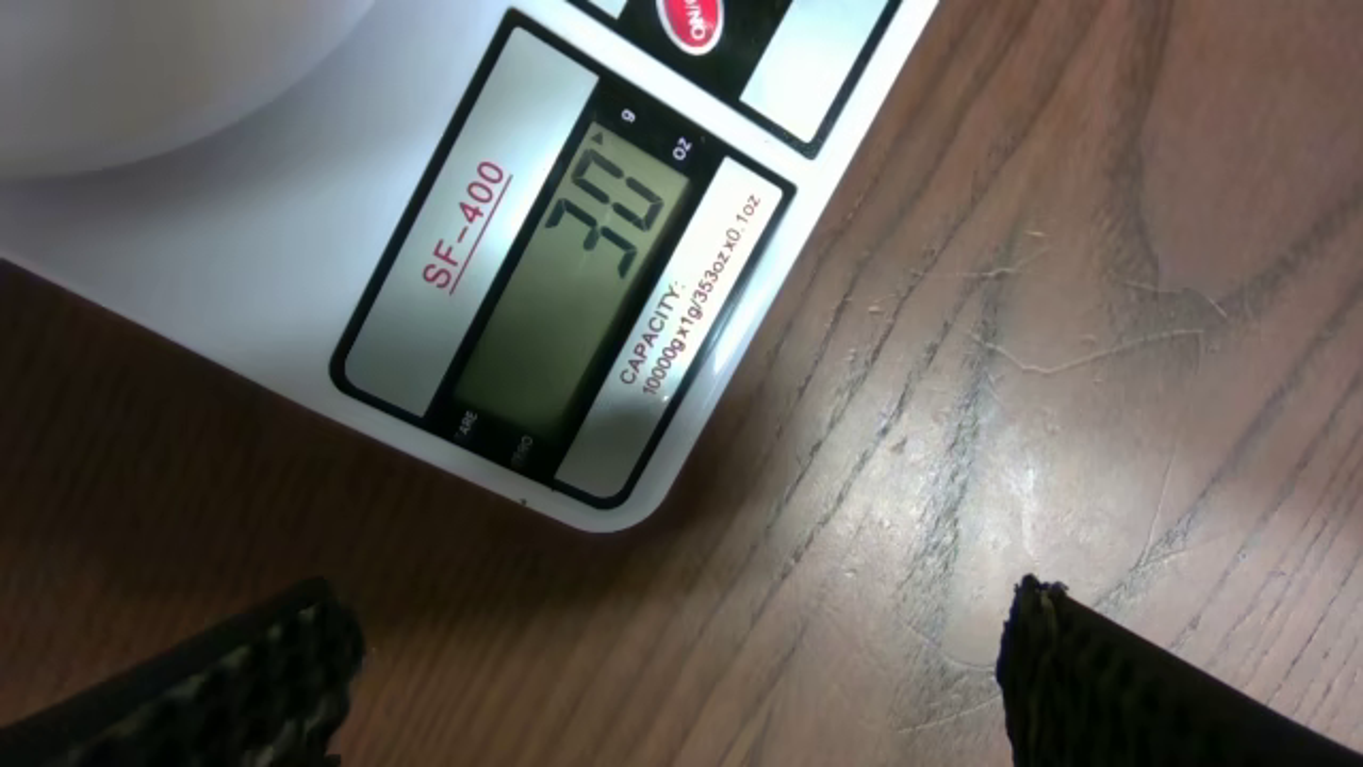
Operator: in camera coordinates (x right, y forward, z up), what is the position of the display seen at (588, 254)? use meters.
Robot: (-0.017, 0.120, 0.023)
